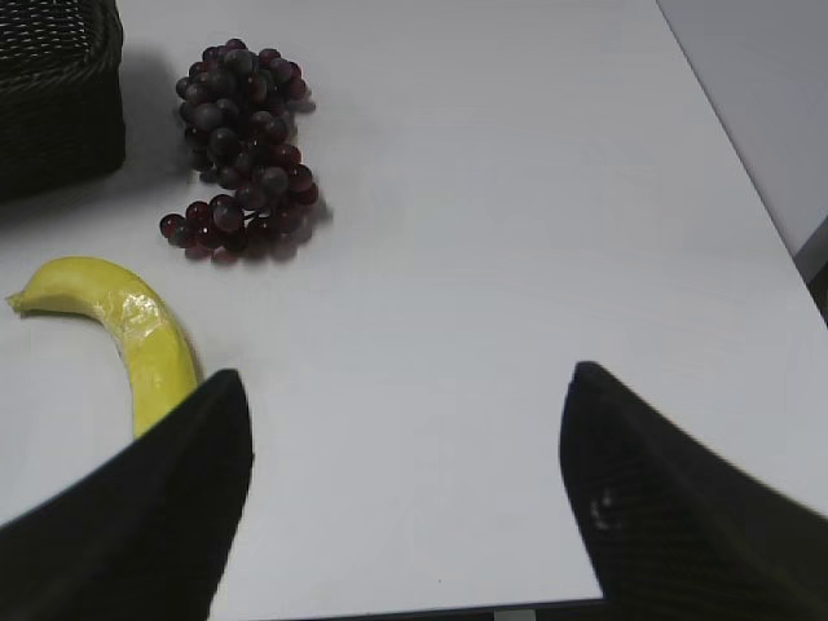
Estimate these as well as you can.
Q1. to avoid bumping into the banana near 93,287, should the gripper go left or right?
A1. right

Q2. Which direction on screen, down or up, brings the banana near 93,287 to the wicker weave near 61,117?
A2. up

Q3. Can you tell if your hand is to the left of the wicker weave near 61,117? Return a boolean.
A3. false

